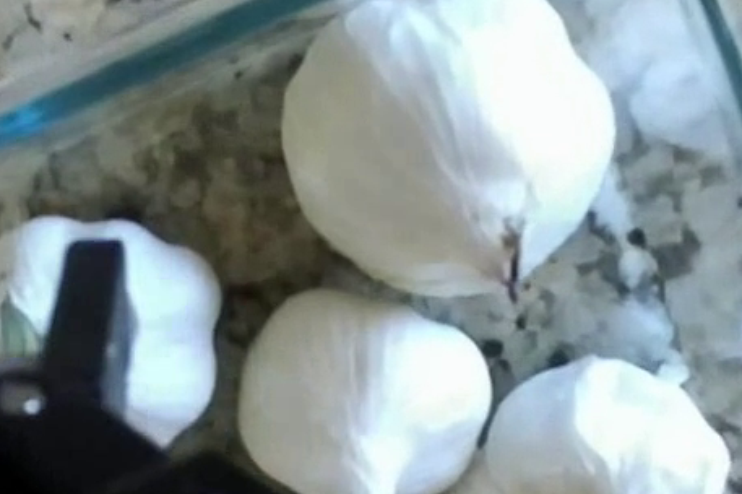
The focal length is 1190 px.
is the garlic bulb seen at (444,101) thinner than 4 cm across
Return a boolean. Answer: false
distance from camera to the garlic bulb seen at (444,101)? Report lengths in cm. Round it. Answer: It's roughly 20 cm from the lens.
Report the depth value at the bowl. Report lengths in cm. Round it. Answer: Maybe 25 cm.
